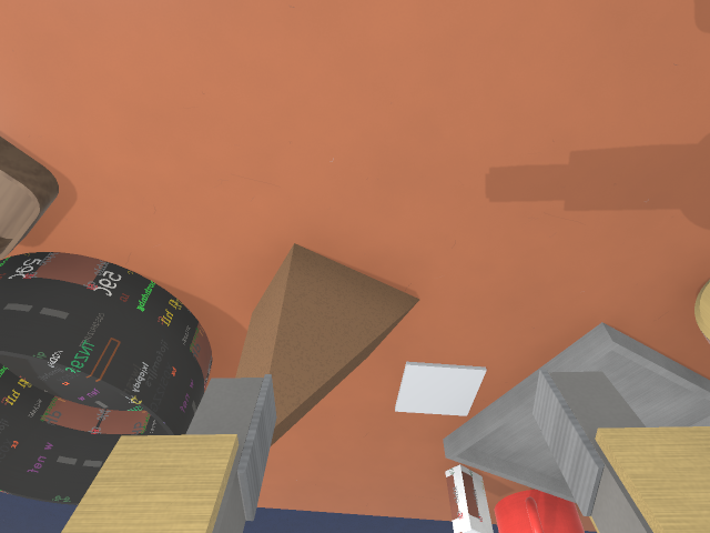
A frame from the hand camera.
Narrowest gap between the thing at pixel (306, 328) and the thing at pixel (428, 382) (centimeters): 3.0 cm
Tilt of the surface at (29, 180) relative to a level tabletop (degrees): 89 degrees
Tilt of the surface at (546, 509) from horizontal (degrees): 90 degrees
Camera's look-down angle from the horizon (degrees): 51 degrees
